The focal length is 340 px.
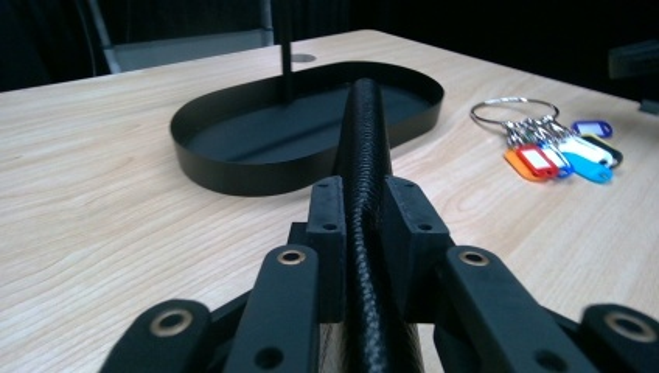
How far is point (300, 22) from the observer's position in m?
1.92

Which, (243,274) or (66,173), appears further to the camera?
(66,173)

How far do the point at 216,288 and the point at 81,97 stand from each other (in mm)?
348

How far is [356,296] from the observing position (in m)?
0.09

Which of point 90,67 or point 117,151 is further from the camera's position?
point 90,67

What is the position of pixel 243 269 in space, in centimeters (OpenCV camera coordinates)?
(-5.3, 5.0, 20.5)

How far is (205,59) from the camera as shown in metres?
0.53

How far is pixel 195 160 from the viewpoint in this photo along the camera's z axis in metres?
0.25

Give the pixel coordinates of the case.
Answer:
[362,117]

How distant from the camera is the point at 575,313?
0.19 metres

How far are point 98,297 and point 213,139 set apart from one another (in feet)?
0.58

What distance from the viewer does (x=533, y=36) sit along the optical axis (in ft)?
2.33

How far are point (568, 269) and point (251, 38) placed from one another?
70.70 inches

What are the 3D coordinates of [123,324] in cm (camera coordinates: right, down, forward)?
(-10.7, 7.1, 17.4)

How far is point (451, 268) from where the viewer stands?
0.228 ft

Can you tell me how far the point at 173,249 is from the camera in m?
0.21

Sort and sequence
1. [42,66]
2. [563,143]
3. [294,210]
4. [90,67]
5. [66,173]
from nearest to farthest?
[294,210], [66,173], [563,143], [42,66], [90,67]

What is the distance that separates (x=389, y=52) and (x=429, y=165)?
1.185 ft

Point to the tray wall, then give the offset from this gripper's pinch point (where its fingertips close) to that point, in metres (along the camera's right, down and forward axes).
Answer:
[233,171], offset (-0.079, -0.018, 0.133)
